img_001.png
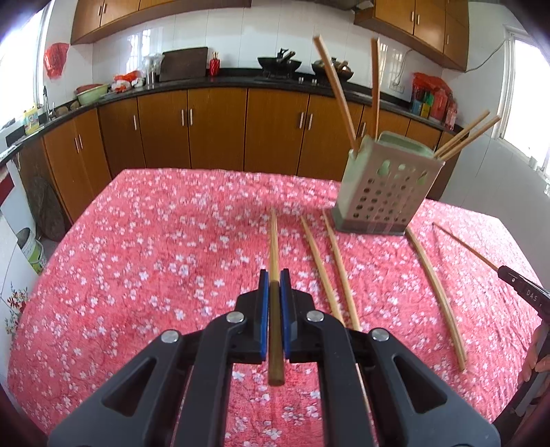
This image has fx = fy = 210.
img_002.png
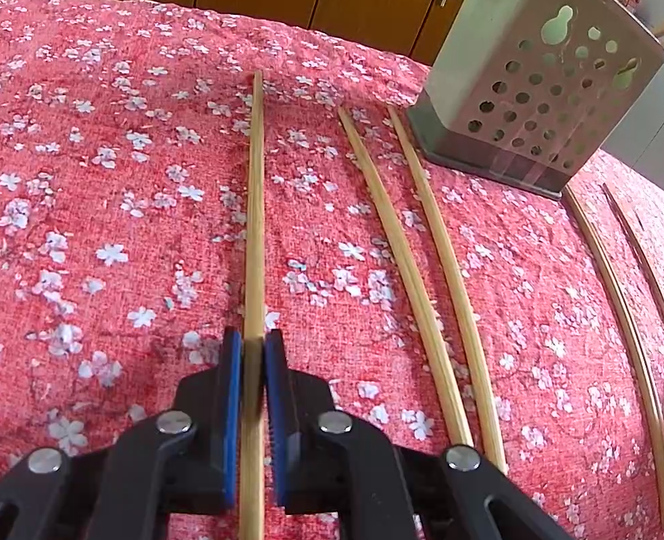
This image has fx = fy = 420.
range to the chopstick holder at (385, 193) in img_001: 0.255 meters.
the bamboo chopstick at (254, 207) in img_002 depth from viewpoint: 0.164 meters.
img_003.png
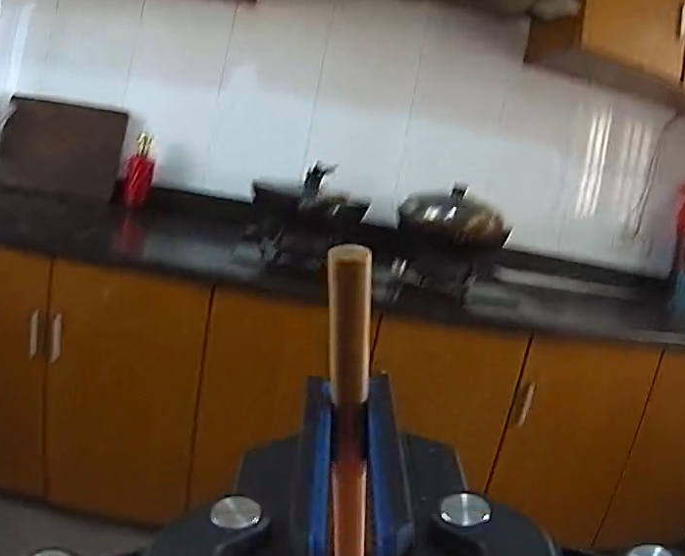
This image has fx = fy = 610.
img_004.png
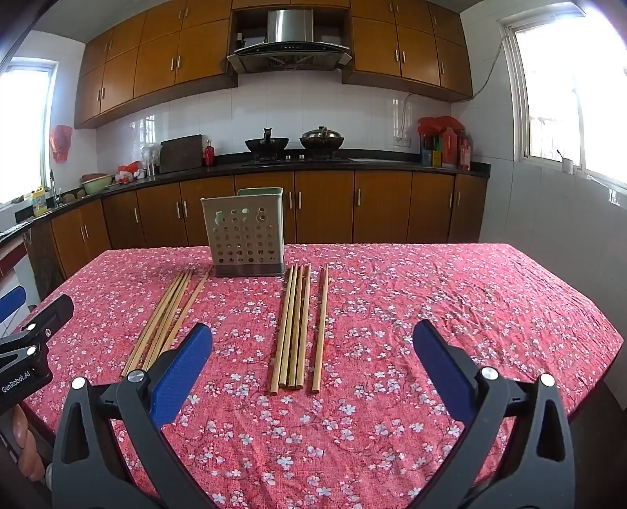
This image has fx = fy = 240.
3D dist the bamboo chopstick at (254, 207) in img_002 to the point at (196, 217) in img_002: 0.024 meters.
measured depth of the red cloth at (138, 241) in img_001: 0.242 meters.
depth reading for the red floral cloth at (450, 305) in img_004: 0.324 meters.
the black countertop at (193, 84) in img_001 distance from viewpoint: 1.034 meters.
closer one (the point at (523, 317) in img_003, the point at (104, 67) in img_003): The point at (523, 317) in img_003.
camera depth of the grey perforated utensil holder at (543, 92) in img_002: 0.203 meters.
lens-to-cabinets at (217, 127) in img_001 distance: 1.234 meters.
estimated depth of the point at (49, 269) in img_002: 0.118 meters.
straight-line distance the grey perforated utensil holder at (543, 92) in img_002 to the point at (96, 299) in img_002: 0.245 meters.
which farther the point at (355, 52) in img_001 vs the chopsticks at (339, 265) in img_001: The point at (355, 52) in img_001.
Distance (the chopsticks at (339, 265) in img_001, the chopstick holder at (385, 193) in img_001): 0.117 meters.
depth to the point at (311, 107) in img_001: 1.177 meters.
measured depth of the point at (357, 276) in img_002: 0.167 meters.
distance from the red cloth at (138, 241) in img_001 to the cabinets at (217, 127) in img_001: 1.200 meters.
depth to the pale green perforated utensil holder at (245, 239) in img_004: 0.392 meters.
